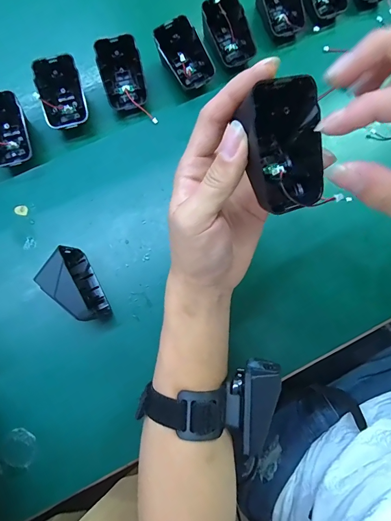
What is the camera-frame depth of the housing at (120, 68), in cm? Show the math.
Opposite edges: (113, 37), (129, 111)
Real span across the view ≈ 8.1 cm
Span in pixels = √((129 - 113)² + (111 - 37)²) = 76 px
Focal length ≈ 330 px
Distance = focal length · real span / span in pixels = 330 · 8.1 / 76 = 35.2 cm
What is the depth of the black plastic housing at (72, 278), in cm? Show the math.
Opposite edges: (47, 259), (112, 314)
Real span across the view ≈ 7.6 cm
Span in pixels = √((112 - 47)² + (314 - 259)²) = 85 px
Distance = focal length · real span / span in pixels = 330 · 7.6 / 85 = 29.5 cm
